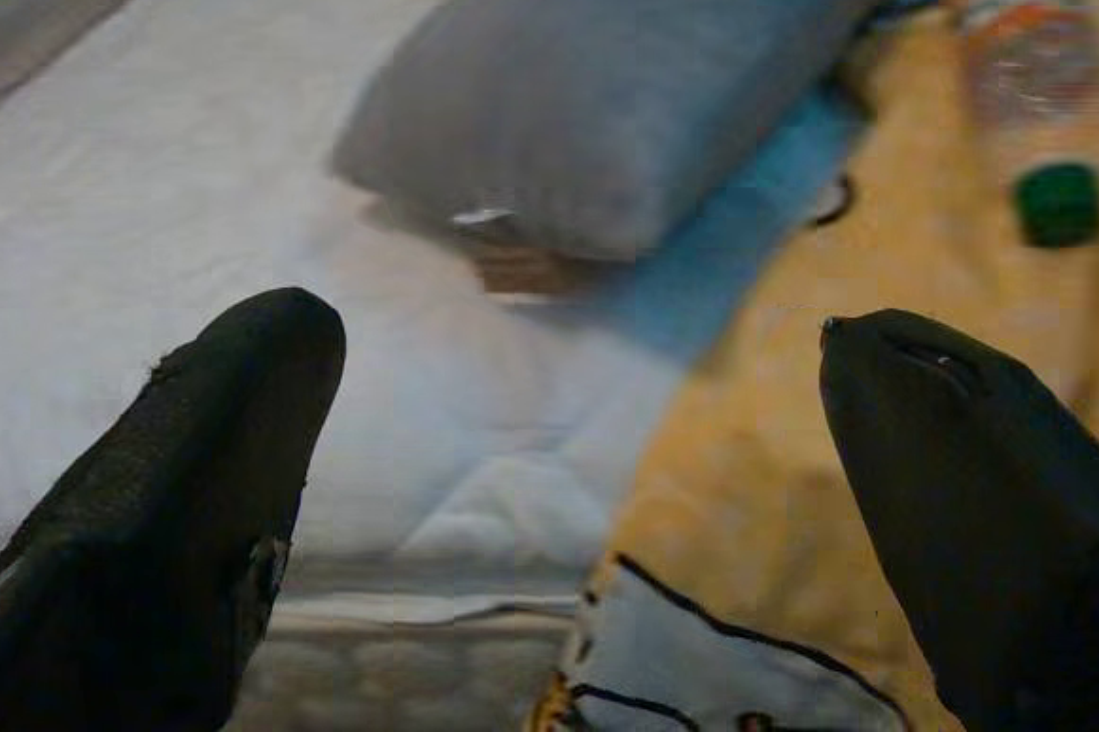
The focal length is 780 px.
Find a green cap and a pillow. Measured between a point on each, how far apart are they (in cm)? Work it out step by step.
Green cap: at (1058, 205), depth: about 28.9 cm
Pillow: at (668, 12), depth: about 34.2 cm
Offset in the image plane: about 16.3 cm
Depth offset = 34.2 - 28.9 = 5.3 cm
Straight-line distance = sqrt(offset in the image plane^2 + depth offset^2) = sqrt(16.3^2 + 5.3^2) = 17.1 cm
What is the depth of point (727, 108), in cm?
34.2
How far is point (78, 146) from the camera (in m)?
0.828
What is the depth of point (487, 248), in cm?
38.4
